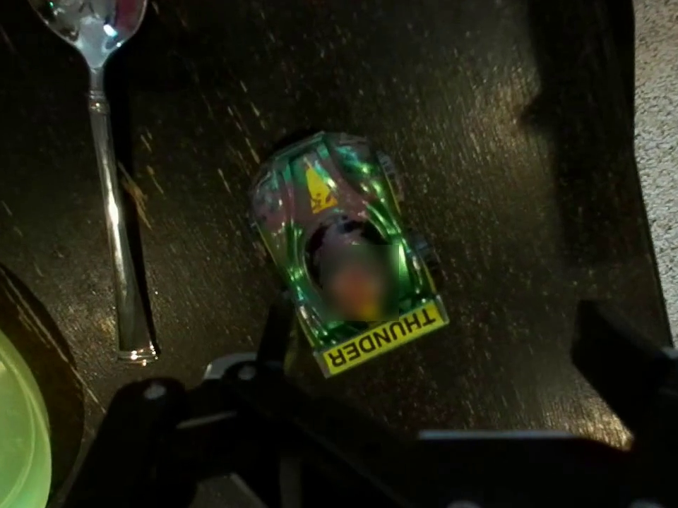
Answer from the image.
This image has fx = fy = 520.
the toy car at 345,232 distance from viewpoint	180 mm.
the spoon at 115,212 ↔ the toy car at 345,232 distance	94 mm.
depth to the spoon at 115,212	205 mm.
measured depth of the point at 182,354	234 mm.
the point at 579,141 depth value	223 mm.
